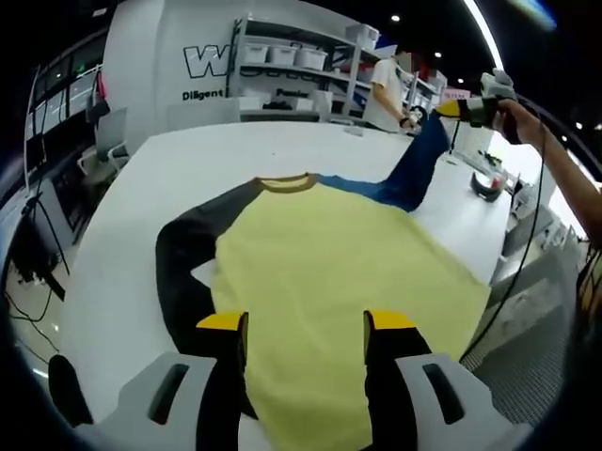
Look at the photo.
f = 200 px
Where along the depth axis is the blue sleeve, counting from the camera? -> approx. 14.2 inches
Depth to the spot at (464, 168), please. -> approx. 43.2 inches
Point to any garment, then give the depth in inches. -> (339, 272), 9.3 inches
